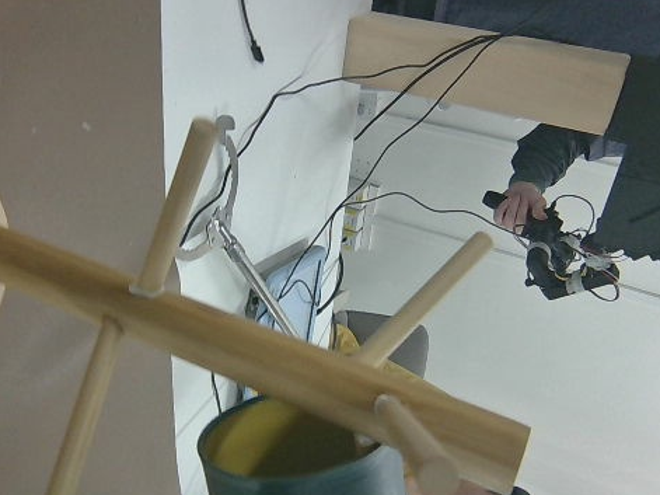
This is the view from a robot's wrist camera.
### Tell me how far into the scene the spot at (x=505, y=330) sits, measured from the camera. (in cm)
265.7 cm.

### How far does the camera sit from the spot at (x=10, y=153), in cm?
34.2 cm.

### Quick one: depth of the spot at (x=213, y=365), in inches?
9.7 in.

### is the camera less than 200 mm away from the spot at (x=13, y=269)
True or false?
False.

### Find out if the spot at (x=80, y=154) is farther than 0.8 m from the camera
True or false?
False.

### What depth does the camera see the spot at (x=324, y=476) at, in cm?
21.7 cm.

